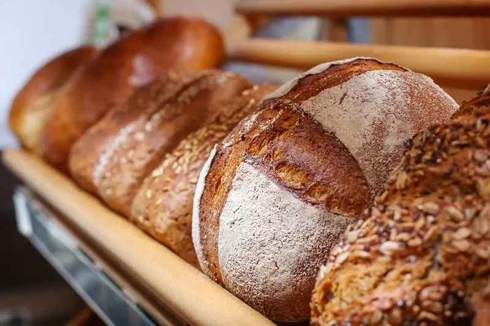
Could you check if pixel (394,147) is closer to the camera than 50 inches? Answer yes or no. -> yes
Which sits in front relative to the camera, pixel (361,100) or pixel (445,196)? -> pixel (445,196)
Camera distance of the round rustic loaf at pixel (304,177)? -> 25.2 inches
Can you measure the round rustic loaf at pixel (304,177) to pixel (361,100)? -> 2.8 inches
How far do you reckon pixel (394,147) is from pixel (263,145)? -> 4.0 inches
Tell me the distance between the camera and pixel (263,145). -> 26.4 inches
